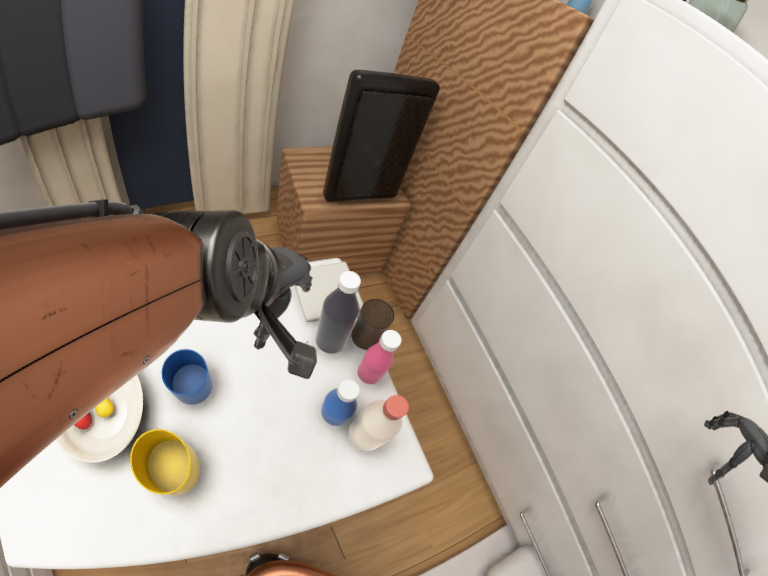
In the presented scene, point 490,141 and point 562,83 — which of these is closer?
point 562,83

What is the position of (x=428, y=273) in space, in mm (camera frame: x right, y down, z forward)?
(184, -60, 1445)

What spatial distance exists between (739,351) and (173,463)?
3.625ft

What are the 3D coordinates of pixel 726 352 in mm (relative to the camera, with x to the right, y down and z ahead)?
(704, 133, 467)

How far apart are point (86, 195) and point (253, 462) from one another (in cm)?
147.5

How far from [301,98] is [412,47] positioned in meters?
0.649

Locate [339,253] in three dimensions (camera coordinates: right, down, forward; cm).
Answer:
(-19.8, -15.4, 155.0)

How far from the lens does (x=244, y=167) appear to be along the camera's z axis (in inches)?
58.45

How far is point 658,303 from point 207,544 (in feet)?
3.326

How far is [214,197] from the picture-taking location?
60.87 inches

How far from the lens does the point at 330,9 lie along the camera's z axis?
1.217 meters

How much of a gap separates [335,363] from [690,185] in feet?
2.737

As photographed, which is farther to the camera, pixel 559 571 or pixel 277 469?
pixel 559 571

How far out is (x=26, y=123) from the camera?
642 mm

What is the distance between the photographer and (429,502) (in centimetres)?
121.4

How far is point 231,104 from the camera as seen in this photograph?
119.4 centimetres

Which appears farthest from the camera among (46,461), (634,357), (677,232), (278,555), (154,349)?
(278,555)

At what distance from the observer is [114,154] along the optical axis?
1.316m

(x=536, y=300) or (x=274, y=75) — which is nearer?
(x=536, y=300)

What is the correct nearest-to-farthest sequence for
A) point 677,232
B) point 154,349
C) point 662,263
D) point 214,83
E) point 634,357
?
point 154,349 → point 677,232 → point 662,263 → point 634,357 → point 214,83

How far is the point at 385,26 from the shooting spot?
4.529 ft

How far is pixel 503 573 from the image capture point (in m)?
0.950

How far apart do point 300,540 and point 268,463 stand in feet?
2.485
